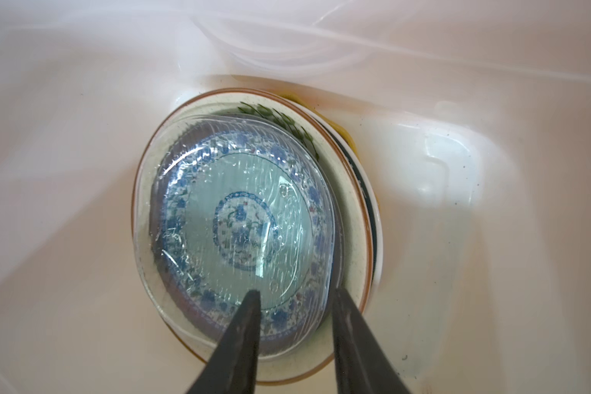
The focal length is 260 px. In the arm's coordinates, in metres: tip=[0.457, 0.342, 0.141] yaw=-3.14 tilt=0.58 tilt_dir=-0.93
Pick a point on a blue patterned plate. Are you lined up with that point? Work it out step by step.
Blue patterned plate: at (243, 205)
Where the gripper would land: (326, 259)
Offset right in the image ≈ -0.053 m
Offset up in the image ≈ 0.023 m
Image right, in the arm's axes = (cos(yaw), sin(yaw)) = (cos(-3.14), sin(-3.14)) = (-1.000, -0.002)
Image up, in the arm's axes = (-sin(yaw), cos(yaw)) = (0.002, -1.000)
Move = offset right × image right + offset up × image up = -0.053 × (-1.000, -0.002) + 0.023 × (0.002, -1.000) = (0.053, -0.023) m
New position = tip + move = (0.457, 0.342) + (0.053, -0.023) = (0.510, 0.319) m
Distance to move = √(0.053² + (-0.023)²) = 0.058 m
Lined up (within 0.02 m)? 0.058 ≥ 0.02, so no
